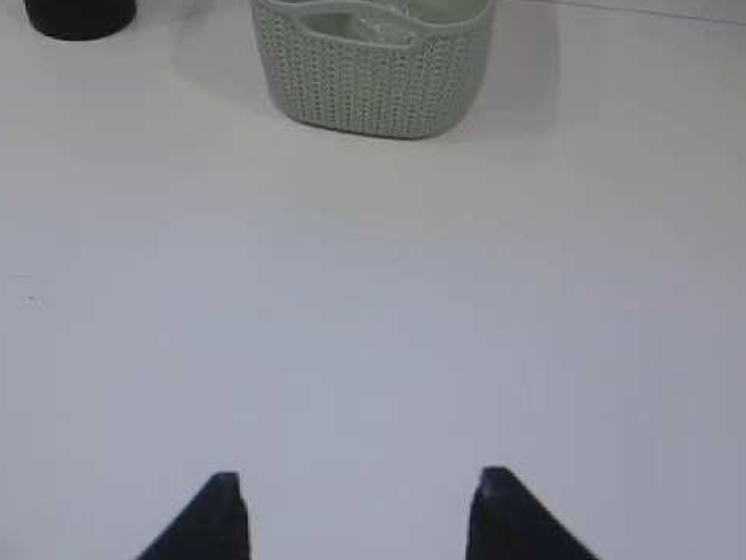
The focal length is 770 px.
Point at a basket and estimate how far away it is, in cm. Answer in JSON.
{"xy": [350, 60], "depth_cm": 46.6}
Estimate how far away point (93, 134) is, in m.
0.51
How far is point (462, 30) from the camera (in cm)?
44.5
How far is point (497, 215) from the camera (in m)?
0.48
